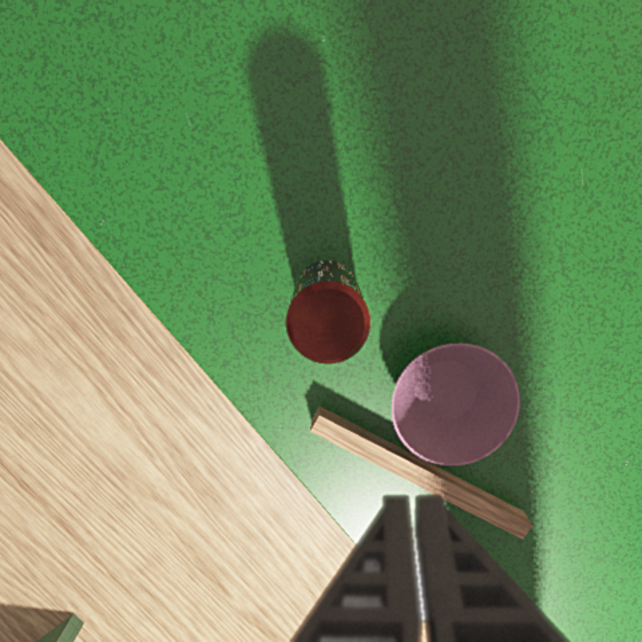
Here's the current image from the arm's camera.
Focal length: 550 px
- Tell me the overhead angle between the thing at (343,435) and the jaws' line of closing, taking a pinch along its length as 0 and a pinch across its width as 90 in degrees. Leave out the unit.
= 30
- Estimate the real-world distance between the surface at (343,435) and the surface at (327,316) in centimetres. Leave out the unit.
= 16.9
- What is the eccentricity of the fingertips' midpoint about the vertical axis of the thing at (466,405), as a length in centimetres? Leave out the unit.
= 12.9
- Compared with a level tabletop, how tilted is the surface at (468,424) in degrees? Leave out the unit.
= 52
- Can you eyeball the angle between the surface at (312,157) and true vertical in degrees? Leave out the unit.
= 90
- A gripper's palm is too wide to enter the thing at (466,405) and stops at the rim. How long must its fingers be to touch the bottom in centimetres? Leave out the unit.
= 3.8
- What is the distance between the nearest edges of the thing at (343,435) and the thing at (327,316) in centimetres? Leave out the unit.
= 7.7
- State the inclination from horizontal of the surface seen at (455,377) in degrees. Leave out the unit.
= 0
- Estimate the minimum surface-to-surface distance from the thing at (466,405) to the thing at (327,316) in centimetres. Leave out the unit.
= 5.8
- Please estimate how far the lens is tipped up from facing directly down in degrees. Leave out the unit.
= 12
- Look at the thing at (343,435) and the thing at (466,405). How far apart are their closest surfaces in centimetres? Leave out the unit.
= 2.0
